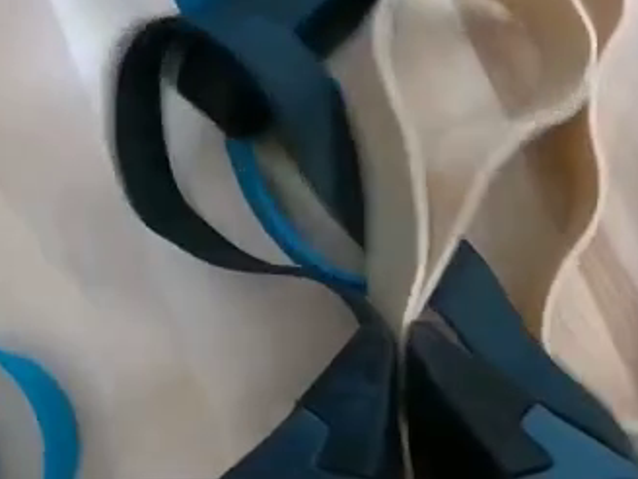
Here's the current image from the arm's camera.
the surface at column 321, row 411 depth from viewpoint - 2.8 in.
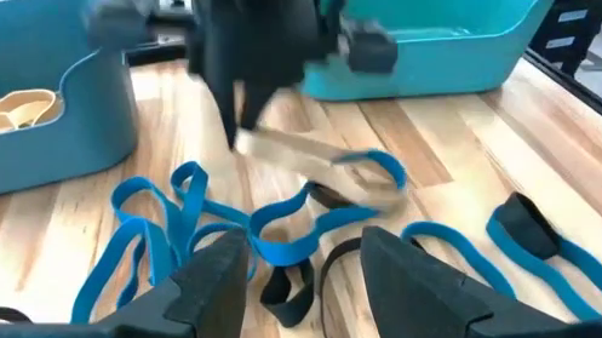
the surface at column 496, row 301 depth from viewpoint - 2.6 in.
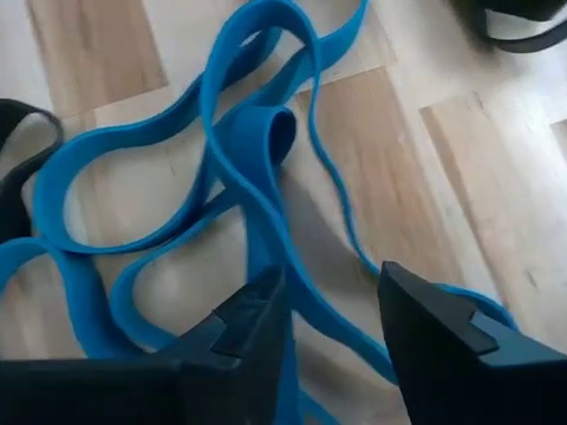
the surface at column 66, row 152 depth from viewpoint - 5.1 in.
